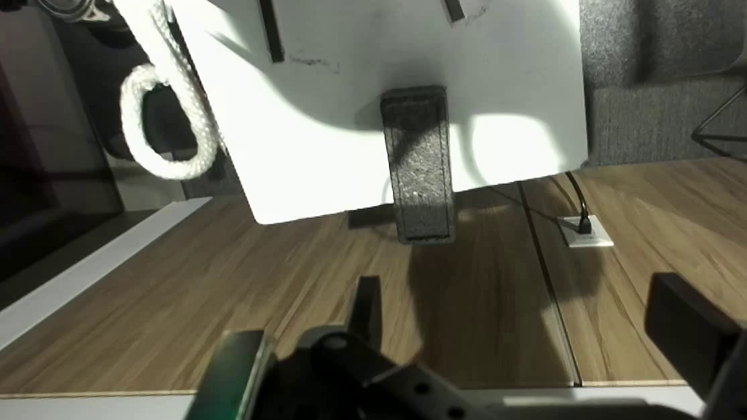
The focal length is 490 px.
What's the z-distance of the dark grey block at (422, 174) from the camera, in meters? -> It's about 0.386 meters away.
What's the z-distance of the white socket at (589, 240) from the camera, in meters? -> It's about 0.961 meters away.
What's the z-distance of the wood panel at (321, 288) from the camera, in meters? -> It's about 0.902 meters away.
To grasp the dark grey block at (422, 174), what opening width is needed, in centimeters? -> It's about 4.8 centimeters across.
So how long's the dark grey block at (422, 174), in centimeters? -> 12.6 centimeters or so.
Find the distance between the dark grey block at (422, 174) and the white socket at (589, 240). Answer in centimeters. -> Straight line: 66.0 centimeters.
